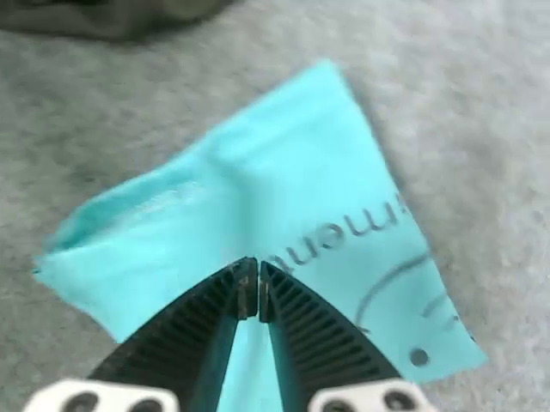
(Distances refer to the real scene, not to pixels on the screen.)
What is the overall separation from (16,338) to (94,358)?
0.040m

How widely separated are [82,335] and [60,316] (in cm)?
1.4

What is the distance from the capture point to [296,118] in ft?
0.565

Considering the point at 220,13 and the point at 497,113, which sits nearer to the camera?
the point at 220,13

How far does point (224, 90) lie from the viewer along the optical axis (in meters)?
0.170

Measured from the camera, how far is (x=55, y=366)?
0.663 feet

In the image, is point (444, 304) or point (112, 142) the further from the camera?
point (444, 304)

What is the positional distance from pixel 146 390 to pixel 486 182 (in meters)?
0.179

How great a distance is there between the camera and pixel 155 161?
17.6 cm

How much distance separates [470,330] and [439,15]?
0.532 ft

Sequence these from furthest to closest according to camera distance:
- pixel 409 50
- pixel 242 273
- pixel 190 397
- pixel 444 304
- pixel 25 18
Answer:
pixel 444 304
pixel 409 50
pixel 25 18
pixel 242 273
pixel 190 397

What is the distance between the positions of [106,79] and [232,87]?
5.3cm

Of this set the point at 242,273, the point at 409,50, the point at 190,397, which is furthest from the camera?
the point at 409,50

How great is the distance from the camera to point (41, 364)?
0.659ft

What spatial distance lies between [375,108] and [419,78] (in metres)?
0.023

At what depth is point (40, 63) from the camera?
0.161 meters

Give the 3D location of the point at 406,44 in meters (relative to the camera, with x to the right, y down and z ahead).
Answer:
(0.054, -0.071, 0.171)

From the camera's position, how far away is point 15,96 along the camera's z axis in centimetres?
16.4

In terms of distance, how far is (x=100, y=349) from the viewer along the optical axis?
201 mm

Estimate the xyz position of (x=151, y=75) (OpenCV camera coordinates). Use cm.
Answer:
(-5.6, -5.6, 16.6)

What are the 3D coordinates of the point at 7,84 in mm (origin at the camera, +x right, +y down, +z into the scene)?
(-116, -51, 162)

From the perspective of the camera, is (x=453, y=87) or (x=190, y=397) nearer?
(x=190, y=397)

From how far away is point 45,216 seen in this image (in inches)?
7.07
